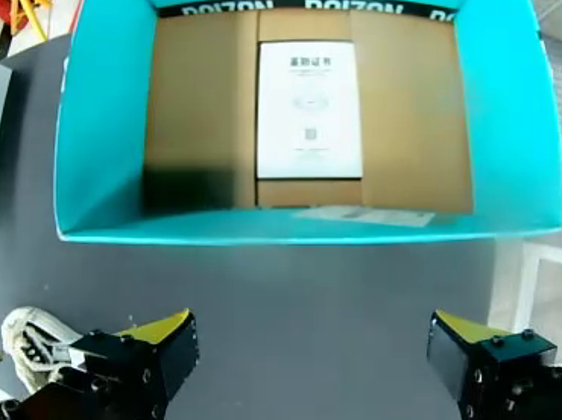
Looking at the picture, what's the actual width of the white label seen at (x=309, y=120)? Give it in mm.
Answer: About 113 mm across.
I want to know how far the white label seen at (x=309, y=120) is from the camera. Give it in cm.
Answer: Around 34.8 cm.
